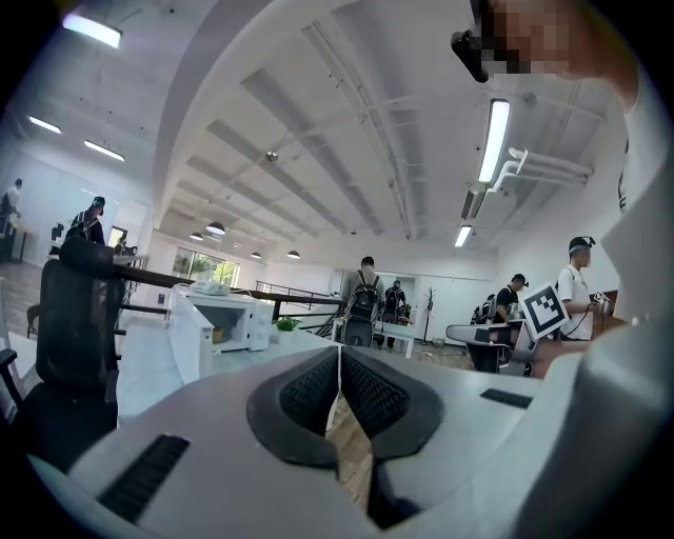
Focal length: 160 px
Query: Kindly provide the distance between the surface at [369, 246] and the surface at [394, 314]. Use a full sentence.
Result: Between the surface at [369, 246] and the surface at [394, 314], the distance is 3.26 m.
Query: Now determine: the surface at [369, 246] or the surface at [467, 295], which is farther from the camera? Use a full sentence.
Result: For the surface at [369, 246] versus the surface at [467, 295], the deeper object is the surface at [369, 246].
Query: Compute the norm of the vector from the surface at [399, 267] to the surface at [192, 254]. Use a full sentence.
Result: The 3D distance between the surface at [399, 267] and the surface at [192, 254] comes to 7.95 m.
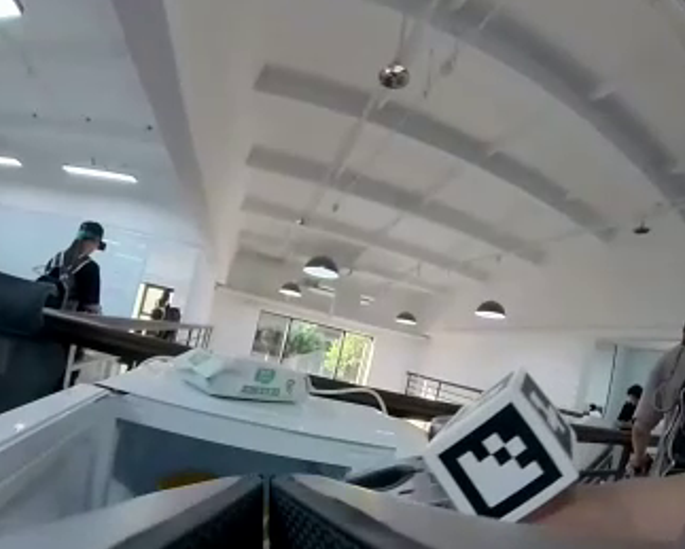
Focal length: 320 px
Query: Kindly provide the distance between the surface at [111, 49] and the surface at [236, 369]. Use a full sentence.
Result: Between the surface at [111, 49] and the surface at [236, 369], the distance is 4.21 m.
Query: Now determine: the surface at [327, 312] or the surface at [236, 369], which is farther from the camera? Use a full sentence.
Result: For the surface at [327, 312] versus the surface at [236, 369], the deeper object is the surface at [327, 312].
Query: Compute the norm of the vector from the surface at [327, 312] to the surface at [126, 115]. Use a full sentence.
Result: The 3D distance between the surface at [327, 312] and the surface at [126, 115] comes to 5.01 m.
